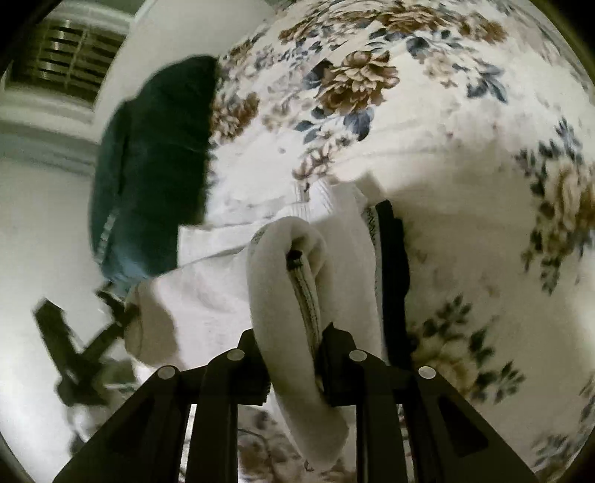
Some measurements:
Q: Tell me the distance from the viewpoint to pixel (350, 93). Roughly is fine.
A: 23 cm
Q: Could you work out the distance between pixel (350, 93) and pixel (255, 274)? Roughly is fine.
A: 27 cm
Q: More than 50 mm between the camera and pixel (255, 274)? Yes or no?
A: Yes
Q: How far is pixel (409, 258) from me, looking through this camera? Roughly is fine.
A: 19 cm
